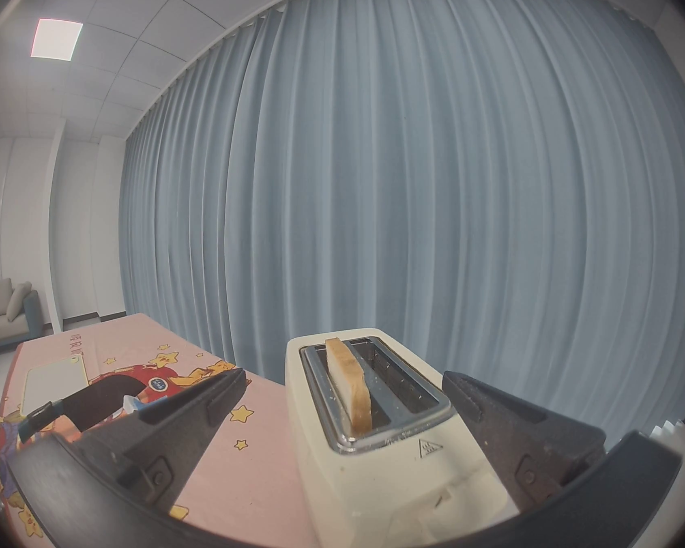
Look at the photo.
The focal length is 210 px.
Comparing the spot at pixel (x=305, y=128) with the spot at pixel (x=179, y=164), the nearer to the camera is the spot at pixel (x=305, y=128).
From the lens, the spot at pixel (x=300, y=252) is about 0.899 m away.
Of the spot at pixel (x=210, y=286) and the spot at pixel (x=242, y=442), the one in front from the camera's view is the spot at pixel (x=242, y=442).
The distance between the camera and the spot at pixel (x=509, y=234) comes out to 0.592 m.
The z-distance from the camera to the spot at pixel (x=462, y=209) is 0.655 m.
Straight-line distance, the spot at pixel (x=179, y=164) to the spot at pixel (x=300, y=252): 1.419 m.
